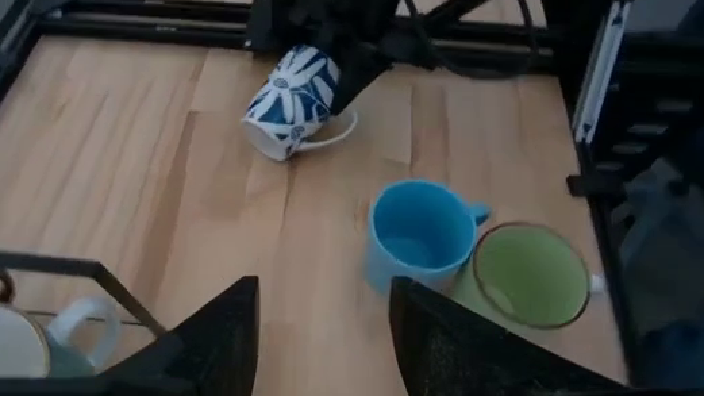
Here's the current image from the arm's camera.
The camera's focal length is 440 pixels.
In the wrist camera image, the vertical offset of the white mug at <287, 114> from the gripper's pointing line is 7 mm up.
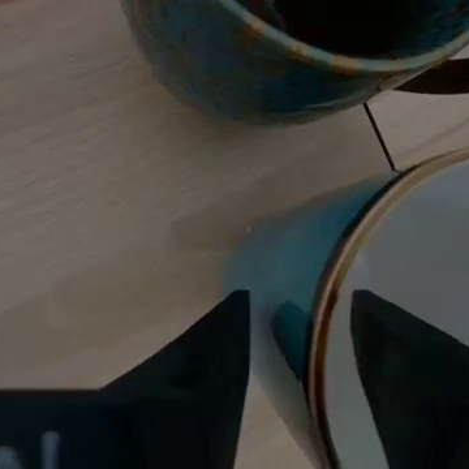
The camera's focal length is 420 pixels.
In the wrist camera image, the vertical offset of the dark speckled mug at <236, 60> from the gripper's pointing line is 61 mm up.
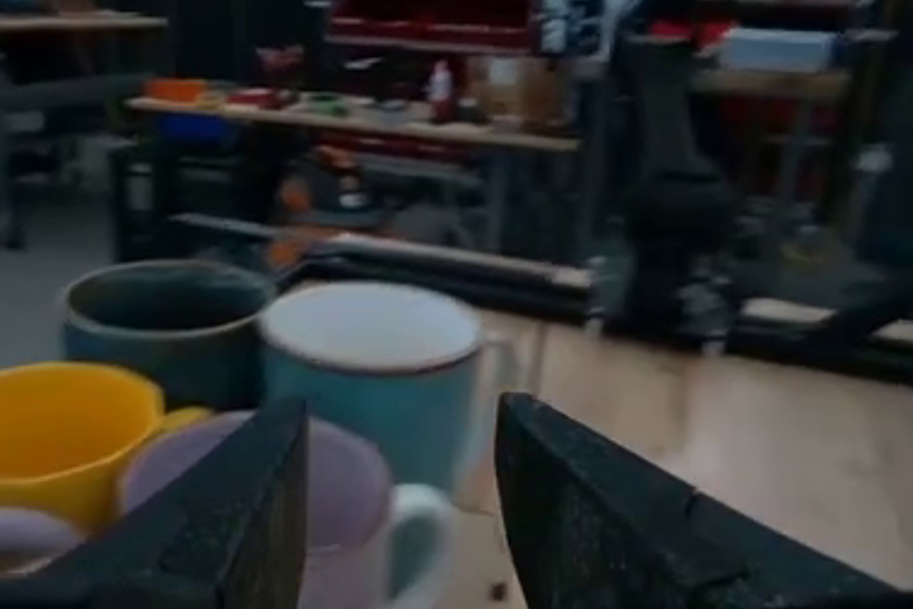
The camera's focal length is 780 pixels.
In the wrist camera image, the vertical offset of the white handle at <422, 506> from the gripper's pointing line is 108 mm down.
